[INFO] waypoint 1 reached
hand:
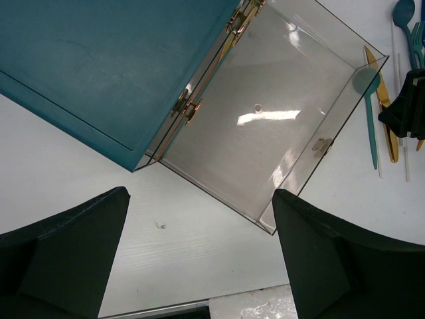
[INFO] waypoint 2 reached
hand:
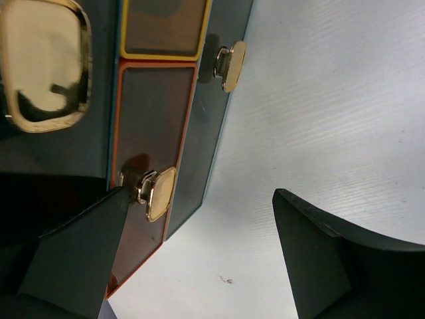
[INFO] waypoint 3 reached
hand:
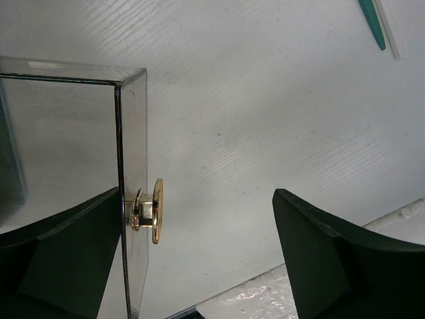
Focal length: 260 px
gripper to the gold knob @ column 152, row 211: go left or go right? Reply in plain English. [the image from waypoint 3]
From what I can see, left.

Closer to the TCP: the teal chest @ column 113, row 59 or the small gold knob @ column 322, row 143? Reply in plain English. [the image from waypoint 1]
That's the teal chest.

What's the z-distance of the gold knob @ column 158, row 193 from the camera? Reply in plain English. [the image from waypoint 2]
16.4 centimeters.

